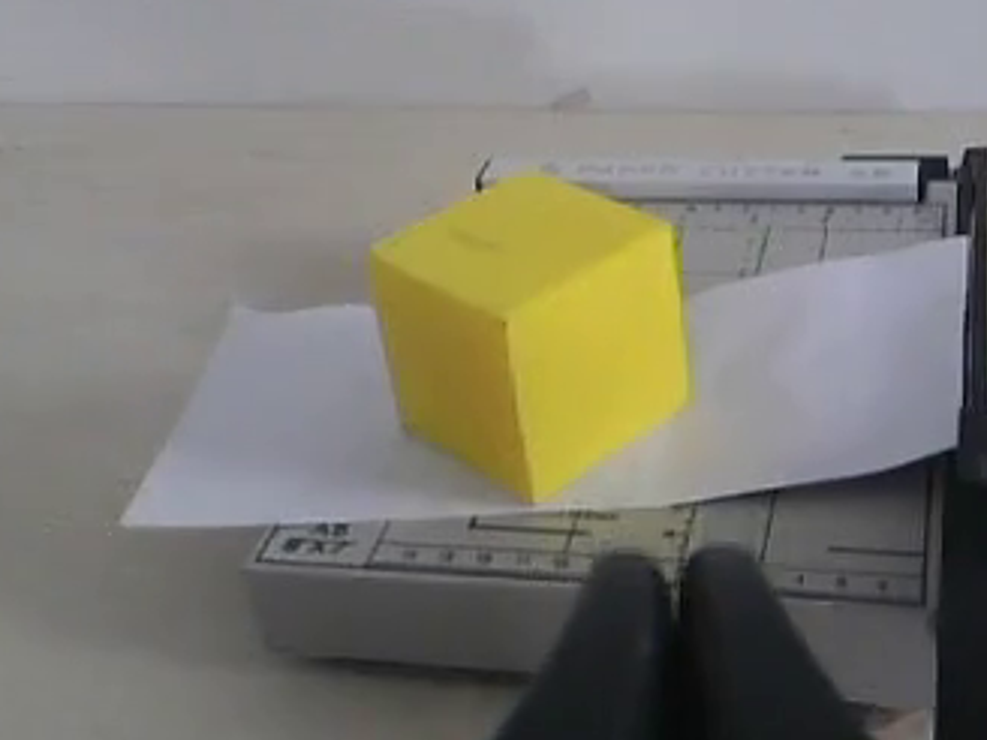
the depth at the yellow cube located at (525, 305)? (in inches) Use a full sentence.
Measured from the camera, the yellow cube located at (525, 305) is 14.7 in away.
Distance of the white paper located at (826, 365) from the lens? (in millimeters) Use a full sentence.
From the lens, the white paper located at (826, 365) is about 435 mm away.
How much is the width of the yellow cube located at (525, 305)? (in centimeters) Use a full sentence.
The physical width of the yellow cube located at (525, 305) comes out to 9.1 cm.
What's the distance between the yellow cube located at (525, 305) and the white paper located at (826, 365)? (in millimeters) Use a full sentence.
The direct distance between the yellow cube located at (525, 305) and the white paper located at (826, 365) works out to 105 mm.
